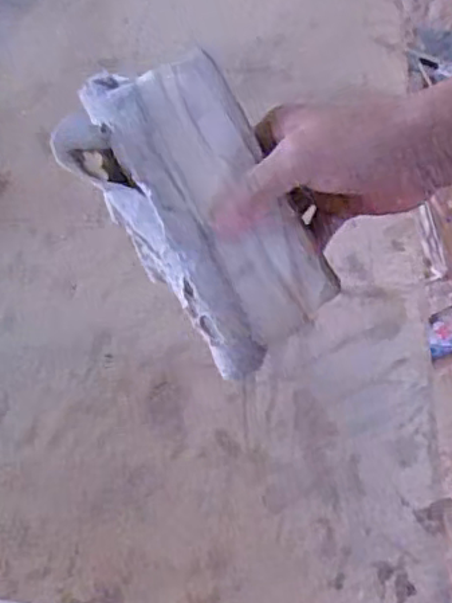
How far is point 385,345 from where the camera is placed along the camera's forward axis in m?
0.623

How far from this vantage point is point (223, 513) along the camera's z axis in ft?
1.833

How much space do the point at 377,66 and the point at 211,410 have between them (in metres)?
0.453

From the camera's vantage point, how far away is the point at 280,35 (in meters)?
0.832

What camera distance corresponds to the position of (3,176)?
719 mm

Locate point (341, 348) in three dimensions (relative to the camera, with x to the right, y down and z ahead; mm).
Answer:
(94, 38, 626)

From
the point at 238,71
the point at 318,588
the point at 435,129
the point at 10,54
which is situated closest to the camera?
the point at 435,129

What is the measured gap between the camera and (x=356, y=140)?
0.417 m

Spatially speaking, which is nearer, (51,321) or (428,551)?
(428,551)

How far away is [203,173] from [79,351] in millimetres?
259

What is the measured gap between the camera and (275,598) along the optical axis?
519 millimetres

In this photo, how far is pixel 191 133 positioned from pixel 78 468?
0.915 ft

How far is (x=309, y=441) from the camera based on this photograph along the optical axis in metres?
0.582

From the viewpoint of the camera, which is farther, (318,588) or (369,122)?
(318,588)

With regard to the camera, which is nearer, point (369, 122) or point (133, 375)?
point (369, 122)

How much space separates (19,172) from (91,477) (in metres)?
0.316

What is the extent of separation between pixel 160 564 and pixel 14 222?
343 millimetres

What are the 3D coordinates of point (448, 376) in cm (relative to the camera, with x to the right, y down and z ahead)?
(42.8, 14.3, 147.5)

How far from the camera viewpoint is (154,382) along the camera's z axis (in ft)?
2.016

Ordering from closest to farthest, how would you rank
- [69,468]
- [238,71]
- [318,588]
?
[318,588] → [69,468] → [238,71]

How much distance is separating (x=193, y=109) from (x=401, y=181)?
0.428 ft

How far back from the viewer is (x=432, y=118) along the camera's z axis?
0.410 meters

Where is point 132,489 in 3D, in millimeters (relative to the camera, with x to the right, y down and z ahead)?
(-70, 139, 572)
